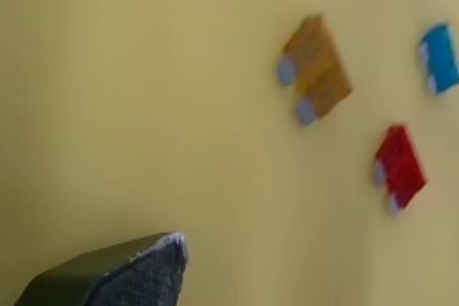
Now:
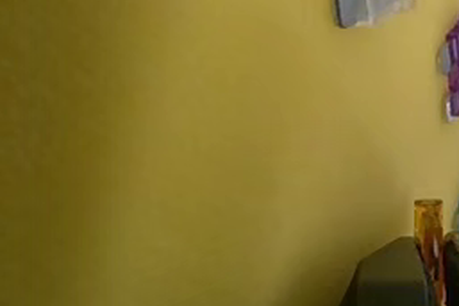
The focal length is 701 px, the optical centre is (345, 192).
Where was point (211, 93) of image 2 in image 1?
out of view
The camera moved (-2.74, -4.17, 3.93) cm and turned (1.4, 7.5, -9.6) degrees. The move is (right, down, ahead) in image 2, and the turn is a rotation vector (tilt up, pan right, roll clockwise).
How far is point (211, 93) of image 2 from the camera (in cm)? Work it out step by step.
Same point in image 1: out of view, so can't triangulate
Estimated depth ≈ 6.9 cm
